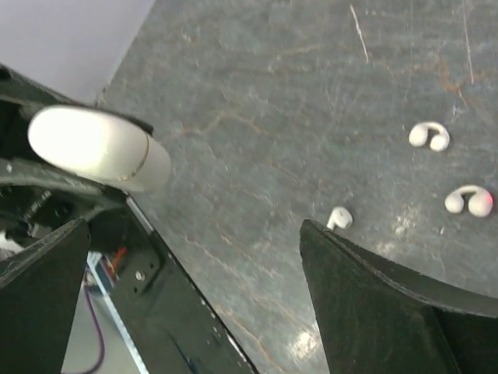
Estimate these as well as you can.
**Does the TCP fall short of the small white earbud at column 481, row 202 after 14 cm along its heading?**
no

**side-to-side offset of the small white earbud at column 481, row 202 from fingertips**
right: 198 mm

